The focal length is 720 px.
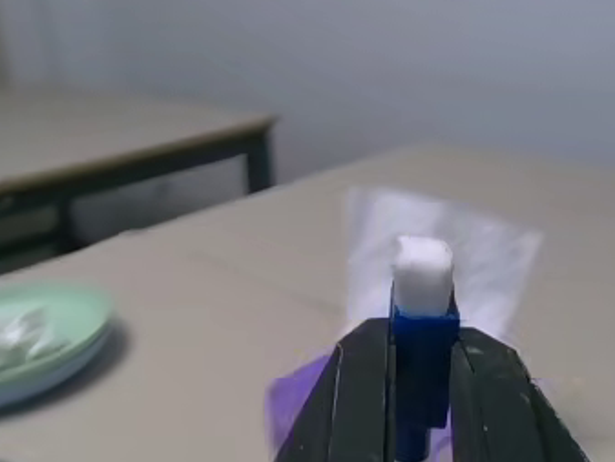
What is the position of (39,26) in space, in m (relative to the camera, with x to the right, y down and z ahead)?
(-0.907, -0.690, 2.536)

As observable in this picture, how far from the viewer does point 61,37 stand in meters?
2.589

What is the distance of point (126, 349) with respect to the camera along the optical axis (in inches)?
23.66

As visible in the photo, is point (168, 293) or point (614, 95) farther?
point (614, 95)

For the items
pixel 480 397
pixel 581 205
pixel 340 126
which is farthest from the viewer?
pixel 340 126

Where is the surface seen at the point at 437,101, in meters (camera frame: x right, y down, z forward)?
(0.288, -0.284, 1.599)

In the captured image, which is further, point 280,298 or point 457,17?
point 457,17

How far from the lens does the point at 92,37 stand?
2.469 meters

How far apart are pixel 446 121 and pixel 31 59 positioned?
1.619m

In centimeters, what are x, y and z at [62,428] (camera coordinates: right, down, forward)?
(-17.0, 13.8, 49.8)

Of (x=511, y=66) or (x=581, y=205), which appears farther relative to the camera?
(x=511, y=66)

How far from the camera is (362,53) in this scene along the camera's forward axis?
170.9 cm

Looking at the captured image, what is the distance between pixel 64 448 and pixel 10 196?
813mm

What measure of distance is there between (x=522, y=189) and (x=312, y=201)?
28.5 centimetres

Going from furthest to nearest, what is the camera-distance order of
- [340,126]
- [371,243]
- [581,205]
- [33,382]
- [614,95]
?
[340,126] > [614,95] > [581,205] > [33,382] > [371,243]

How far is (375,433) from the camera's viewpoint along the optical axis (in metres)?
0.094

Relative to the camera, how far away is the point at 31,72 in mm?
2581

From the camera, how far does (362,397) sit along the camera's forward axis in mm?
103

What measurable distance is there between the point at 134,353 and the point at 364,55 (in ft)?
4.107

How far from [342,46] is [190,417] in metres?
1.383

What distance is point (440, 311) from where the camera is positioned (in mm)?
125

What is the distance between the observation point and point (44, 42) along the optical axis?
8.381 ft

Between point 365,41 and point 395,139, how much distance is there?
23.5 cm
